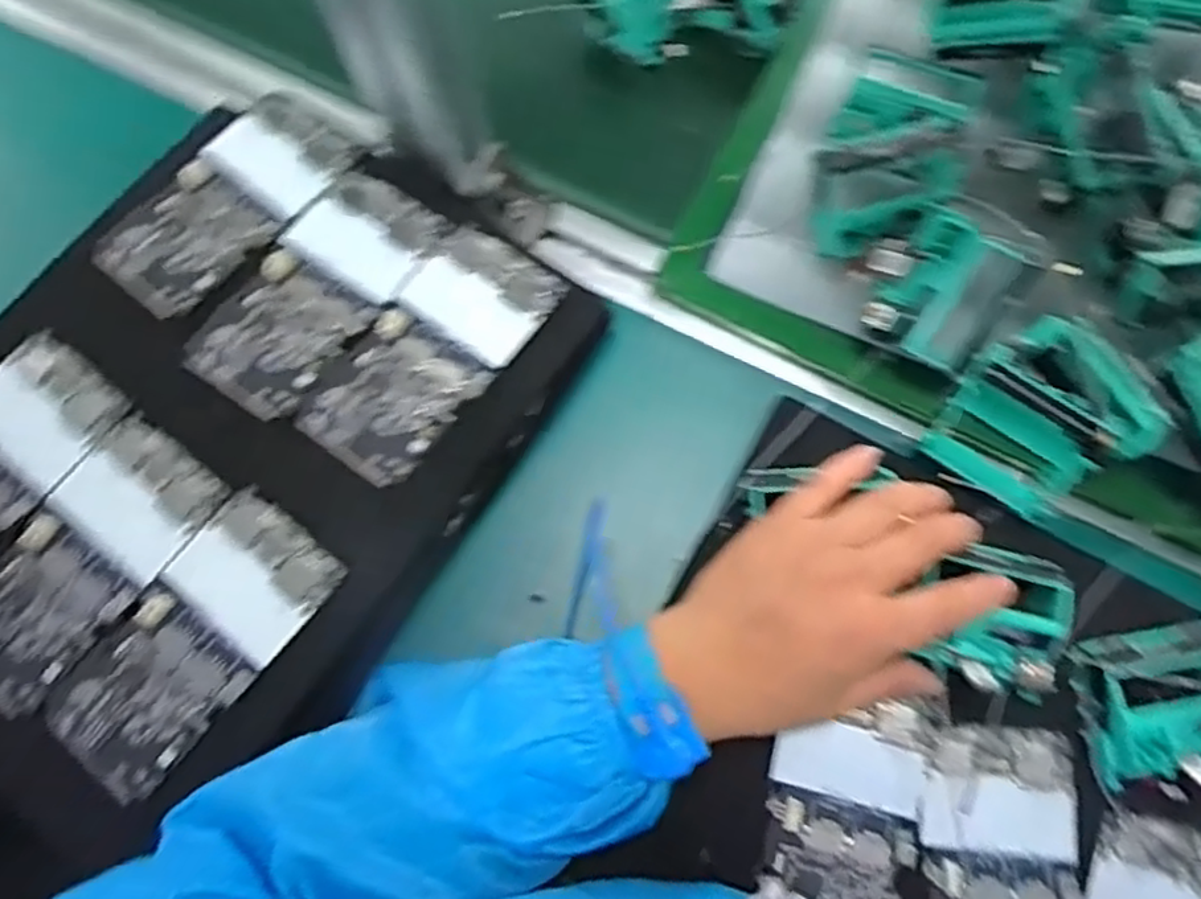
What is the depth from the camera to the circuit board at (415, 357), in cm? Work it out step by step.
Edges: (522, 254), (339, 461)
Physical size parallel to the image plane ≈ 13.4 cm
Size in pixels = √((522 - 339)² + (461 - 254)²) = 276 px
Focal length ≈ 840 px
Distance from the camera = focal length · physical size / size in pixels = 840 · 13.4 / 276 = 40.8 cm
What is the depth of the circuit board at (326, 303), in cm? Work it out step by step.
Edges: (399, 191), (222, 393)
Physical size parallel to the image plane ≈ 13.4 cm
Size in pixels = √((399 - 222)² + (393 - 191)²) = 269 px
Distance from the camera = focal length · physical size / size in pixels = 840 · 13.4 / 269 = 41.8 cm
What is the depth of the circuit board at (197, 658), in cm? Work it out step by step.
Edges: (296, 523), (78, 763)
Physical size parallel to the image plane ≈ 14.4 cm
Size in pixels = √((296 - 78)² + (763 - 523)²) = 324 px
Distance from the camera = focal length · physical size / size in pixels = 840 · 14.4 / 324 = 37.3 cm
